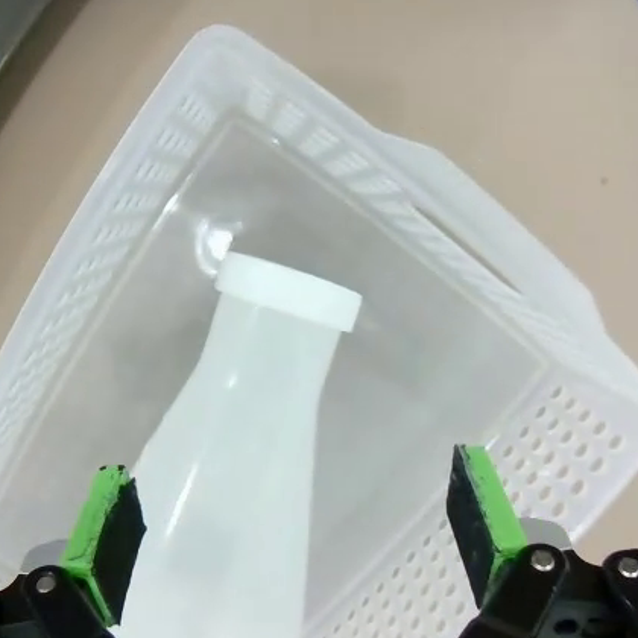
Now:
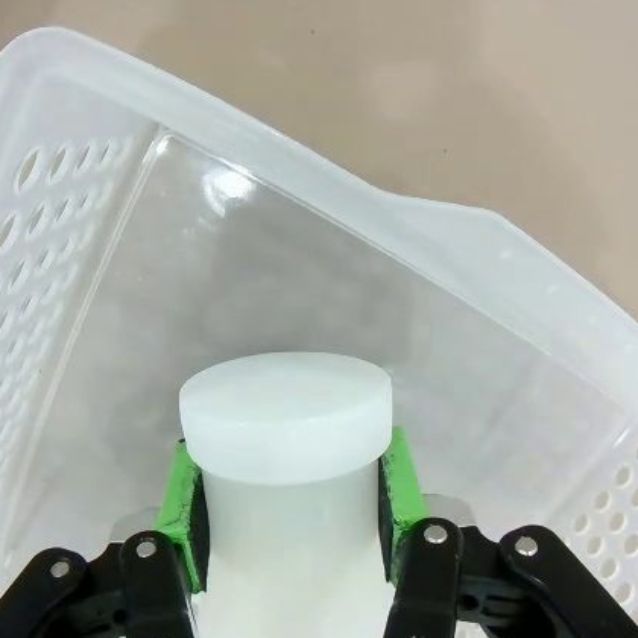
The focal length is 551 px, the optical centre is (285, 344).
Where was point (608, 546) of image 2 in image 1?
[531, 462]
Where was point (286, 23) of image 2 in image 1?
[316, 63]
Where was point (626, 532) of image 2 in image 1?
[544, 450]
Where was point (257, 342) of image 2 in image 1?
hidden
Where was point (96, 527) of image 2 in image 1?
[118, 429]
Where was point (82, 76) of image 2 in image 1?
[232, 58]
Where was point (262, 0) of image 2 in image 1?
[303, 46]
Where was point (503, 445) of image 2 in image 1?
[445, 379]
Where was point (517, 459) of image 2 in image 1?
[456, 393]
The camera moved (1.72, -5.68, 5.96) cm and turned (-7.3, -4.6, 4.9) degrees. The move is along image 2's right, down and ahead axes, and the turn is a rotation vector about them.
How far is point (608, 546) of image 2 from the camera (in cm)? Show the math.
Same point in image 1: (531, 462)
Lens distortion: too large to triangulate
Estimated depth ~ 16.3 cm
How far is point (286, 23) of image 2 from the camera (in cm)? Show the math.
Same point in image 1: (316, 63)
Lens distortion: too large to triangulate
Estimated depth ~ 12.5 cm
